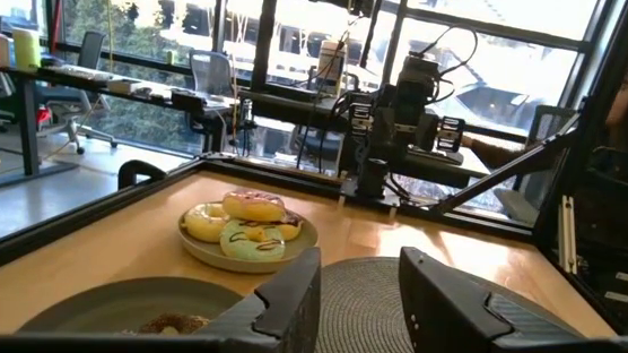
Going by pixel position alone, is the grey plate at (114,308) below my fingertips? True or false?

True.

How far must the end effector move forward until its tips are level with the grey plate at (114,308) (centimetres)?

18.1 centimetres.

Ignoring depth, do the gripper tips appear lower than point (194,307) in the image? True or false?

False.

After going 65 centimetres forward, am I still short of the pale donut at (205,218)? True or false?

False.

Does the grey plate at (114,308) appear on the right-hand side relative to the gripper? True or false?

False.

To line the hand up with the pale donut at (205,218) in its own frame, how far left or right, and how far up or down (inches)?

7.1 inches left, 5.3 inches down.

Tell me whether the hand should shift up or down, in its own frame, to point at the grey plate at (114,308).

Down.

